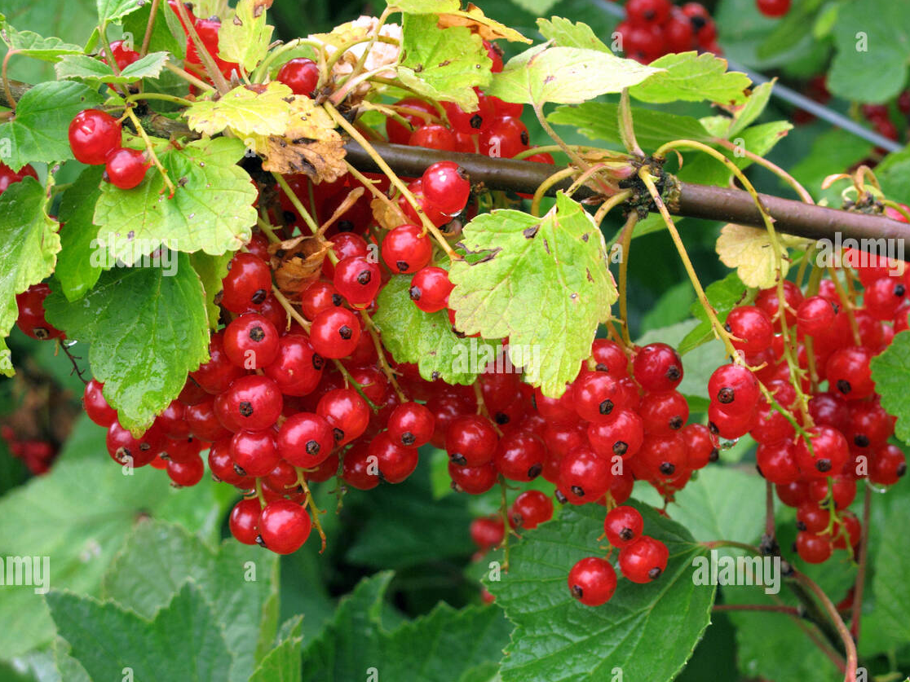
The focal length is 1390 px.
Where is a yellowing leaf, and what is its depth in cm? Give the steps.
Location: (242, 112)
Edges: (187, 120), (288, 107)
Apparent size = √((288 - 187)² + (120 - 107)²) = 102 px
True size ≈ 1.9 cm
Depth = focal length × true size / apparent size = 1390 × 1.9 / 102 = 25.9 cm
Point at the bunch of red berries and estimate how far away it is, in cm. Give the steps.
Location: (817, 391)
Edges: (798, 553), (890, 210)
Apparent size = √((890 - 798)² + (553 - 210)²) = 355 px
True size ≈ 8.0 cm
Depth = focal length × true size / apparent size = 1390 × 8.0 / 355 = 31.3 cm
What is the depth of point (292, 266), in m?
0.271
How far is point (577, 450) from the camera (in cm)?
28.6
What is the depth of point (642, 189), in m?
0.281
